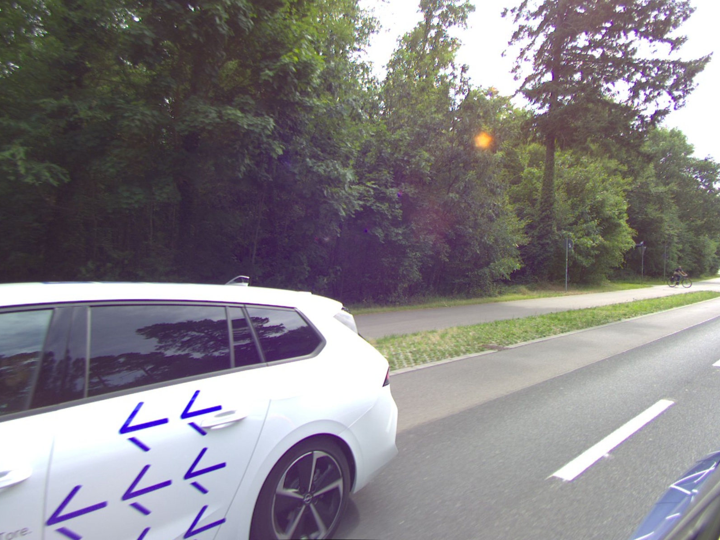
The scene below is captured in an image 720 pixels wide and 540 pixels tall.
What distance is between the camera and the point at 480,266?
21.6 meters

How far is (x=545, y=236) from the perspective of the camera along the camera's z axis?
95.1ft

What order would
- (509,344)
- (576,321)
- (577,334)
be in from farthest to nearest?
(576,321) > (577,334) > (509,344)

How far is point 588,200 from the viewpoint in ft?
117

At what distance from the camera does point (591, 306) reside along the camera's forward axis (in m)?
17.5

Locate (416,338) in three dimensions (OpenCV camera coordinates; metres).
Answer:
(1.18, 1.38, 9.52)

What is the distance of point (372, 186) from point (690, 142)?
65.4m

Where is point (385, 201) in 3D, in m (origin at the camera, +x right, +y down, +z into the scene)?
(0.88, -2.33, 15.87)

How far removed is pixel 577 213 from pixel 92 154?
28770mm

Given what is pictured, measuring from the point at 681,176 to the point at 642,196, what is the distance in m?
9.22

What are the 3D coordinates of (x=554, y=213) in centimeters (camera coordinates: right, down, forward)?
(1197, -340, 2863)

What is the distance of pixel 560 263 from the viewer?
32900 mm

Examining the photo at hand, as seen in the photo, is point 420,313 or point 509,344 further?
point 420,313

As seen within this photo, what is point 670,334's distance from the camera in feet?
36.2

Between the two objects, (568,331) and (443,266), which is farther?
(443,266)

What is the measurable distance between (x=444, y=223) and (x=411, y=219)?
188 centimetres

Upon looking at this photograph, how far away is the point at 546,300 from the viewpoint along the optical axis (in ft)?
65.1

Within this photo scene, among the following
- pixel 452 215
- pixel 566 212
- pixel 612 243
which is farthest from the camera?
pixel 612 243

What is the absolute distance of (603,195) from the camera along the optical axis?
33.2 meters

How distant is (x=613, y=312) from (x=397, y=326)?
8.59 metres

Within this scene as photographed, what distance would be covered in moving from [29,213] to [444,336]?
14.6 m

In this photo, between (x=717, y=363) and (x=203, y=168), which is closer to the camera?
(x=717, y=363)

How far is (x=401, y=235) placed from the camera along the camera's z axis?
15632mm
